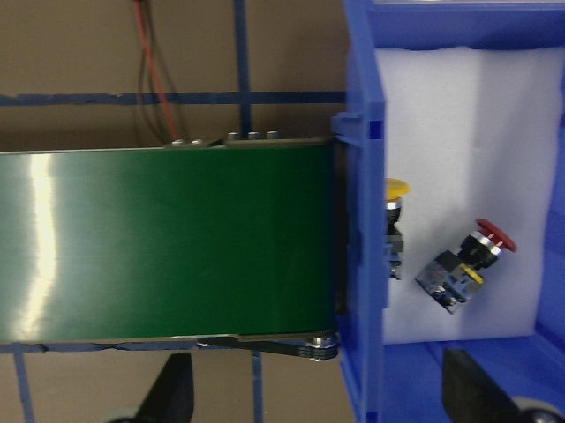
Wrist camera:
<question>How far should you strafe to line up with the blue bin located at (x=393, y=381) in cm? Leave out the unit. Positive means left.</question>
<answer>-7.7</answer>
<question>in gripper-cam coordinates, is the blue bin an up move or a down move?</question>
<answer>down</answer>
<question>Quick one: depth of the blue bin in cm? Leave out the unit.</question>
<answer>33.8</answer>
